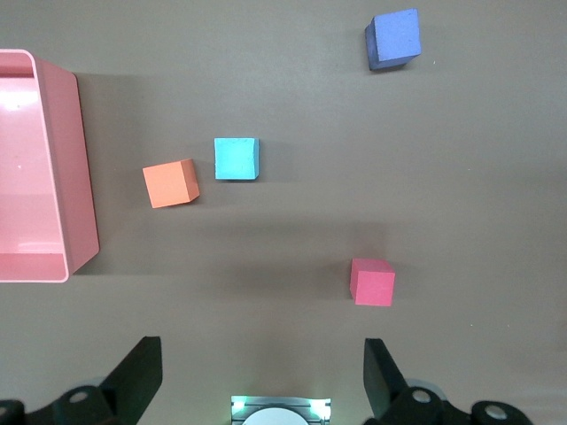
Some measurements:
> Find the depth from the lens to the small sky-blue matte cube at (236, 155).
In this image, the depth of the small sky-blue matte cube at (236, 155) is roughly 50 cm.
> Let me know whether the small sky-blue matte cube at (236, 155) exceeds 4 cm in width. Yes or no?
yes
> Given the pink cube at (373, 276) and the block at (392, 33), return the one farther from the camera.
Of the pink cube at (373, 276) and the block at (392, 33), the camera is farther from the pink cube.
